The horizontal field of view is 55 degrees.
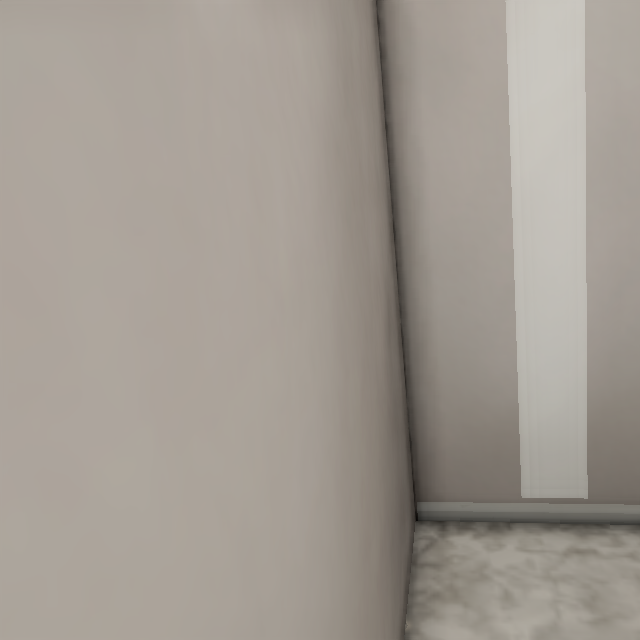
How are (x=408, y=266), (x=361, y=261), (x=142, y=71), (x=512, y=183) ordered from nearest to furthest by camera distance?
(x=142, y=71), (x=361, y=261), (x=512, y=183), (x=408, y=266)

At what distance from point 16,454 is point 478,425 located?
2.167ft

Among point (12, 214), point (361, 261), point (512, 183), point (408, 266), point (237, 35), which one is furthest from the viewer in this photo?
point (408, 266)

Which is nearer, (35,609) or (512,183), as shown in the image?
(35,609)

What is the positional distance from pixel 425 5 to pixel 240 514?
1.906 ft

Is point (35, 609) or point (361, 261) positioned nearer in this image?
point (35, 609)

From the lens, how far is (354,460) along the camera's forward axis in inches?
14.25

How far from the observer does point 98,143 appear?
116mm

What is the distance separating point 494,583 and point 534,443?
0.161 m

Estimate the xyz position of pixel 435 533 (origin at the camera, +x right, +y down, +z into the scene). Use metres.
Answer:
(0.136, 0.251, 0.718)

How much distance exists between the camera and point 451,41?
61.0 cm

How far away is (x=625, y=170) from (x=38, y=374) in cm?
63.8

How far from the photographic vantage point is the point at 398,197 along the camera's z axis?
658mm

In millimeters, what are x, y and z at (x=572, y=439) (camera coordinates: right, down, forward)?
(283, 134, 684)

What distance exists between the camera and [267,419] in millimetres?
206

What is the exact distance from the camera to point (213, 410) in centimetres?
16.2

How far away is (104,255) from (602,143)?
60.7 centimetres

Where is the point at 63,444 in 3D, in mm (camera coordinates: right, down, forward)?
(-42, 21, 101)

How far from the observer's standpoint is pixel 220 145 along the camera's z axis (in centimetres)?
17.7

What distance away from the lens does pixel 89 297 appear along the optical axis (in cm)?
11.0

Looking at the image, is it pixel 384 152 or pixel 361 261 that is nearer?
pixel 361 261

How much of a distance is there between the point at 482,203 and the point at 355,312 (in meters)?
0.312

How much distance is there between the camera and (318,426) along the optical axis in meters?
0.277
